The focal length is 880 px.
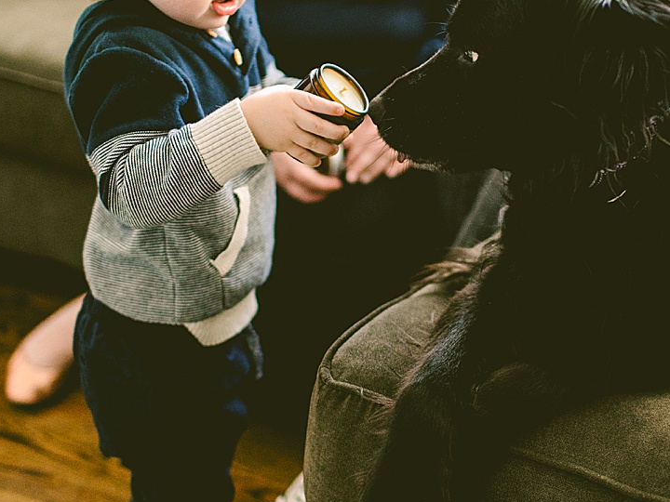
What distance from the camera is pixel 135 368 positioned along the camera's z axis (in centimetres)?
118

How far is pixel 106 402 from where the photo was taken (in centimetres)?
120

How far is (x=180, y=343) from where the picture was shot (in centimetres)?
118

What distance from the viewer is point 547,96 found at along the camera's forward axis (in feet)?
3.01

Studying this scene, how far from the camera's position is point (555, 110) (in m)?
0.91

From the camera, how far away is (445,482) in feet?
3.13

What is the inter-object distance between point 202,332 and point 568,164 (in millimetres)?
534

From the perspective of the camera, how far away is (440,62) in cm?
103

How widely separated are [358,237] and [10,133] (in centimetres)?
99

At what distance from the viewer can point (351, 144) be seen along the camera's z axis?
5.07 feet

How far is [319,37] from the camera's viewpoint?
162 cm

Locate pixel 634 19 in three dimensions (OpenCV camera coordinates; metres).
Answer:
(0.28, -0.22, 0.80)

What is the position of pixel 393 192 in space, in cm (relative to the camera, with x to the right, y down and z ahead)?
(11, -11, 164)

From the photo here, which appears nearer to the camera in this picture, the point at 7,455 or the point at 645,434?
the point at 645,434

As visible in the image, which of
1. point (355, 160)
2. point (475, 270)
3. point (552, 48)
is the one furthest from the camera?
point (355, 160)

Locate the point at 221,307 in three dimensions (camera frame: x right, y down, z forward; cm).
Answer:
(-15, 7, 117)

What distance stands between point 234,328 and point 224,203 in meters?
0.20

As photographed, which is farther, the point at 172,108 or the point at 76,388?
the point at 76,388

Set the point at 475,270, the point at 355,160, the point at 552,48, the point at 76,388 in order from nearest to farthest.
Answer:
the point at 552,48 → the point at 475,270 → the point at 355,160 → the point at 76,388

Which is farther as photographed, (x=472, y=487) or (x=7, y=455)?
(x=7, y=455)

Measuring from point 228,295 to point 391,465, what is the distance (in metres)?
0.34

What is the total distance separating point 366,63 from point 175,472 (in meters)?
0.82

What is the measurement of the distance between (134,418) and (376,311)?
13.7 inches
